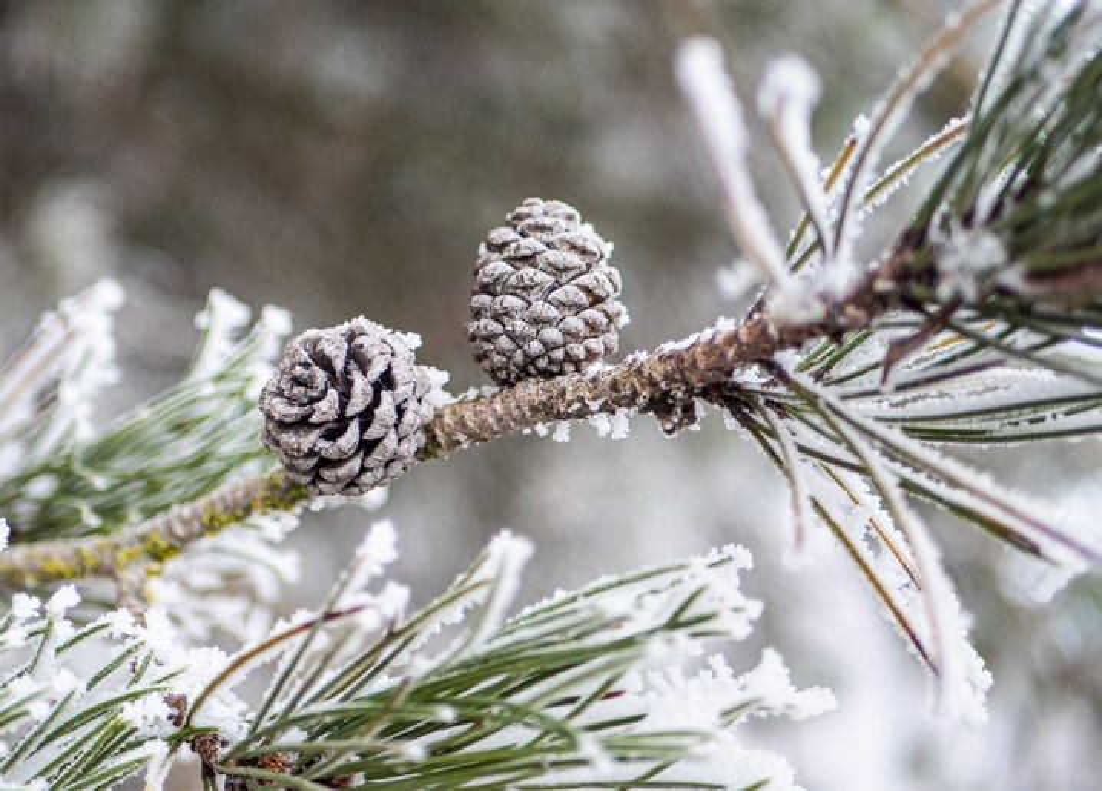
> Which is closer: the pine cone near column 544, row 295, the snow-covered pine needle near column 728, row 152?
The snow-covered pine needle is the nearer one.
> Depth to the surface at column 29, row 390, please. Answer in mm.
Somewhere near 443 mm.
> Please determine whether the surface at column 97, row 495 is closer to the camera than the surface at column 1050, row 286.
no
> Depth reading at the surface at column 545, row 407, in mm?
About 335 mm.
